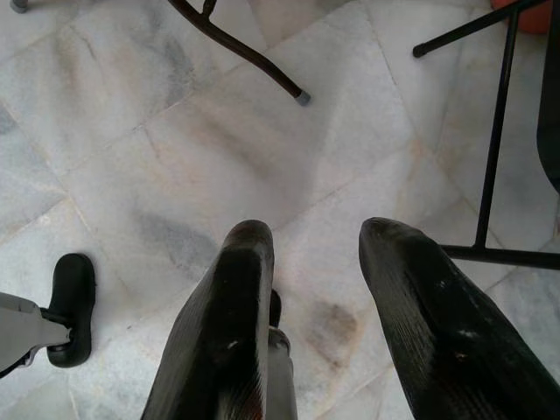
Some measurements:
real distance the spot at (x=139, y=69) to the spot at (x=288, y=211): 0.416 m
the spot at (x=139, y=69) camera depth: 0.713 m
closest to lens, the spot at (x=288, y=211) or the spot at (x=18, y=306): the spot at (x=18, y=306)
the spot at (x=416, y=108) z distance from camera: 0.715 m
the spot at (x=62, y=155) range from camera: 0.684 m
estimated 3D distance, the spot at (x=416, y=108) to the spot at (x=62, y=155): 0.707 m
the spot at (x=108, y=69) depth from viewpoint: 0.713 m
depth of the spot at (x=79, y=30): 0.725 m
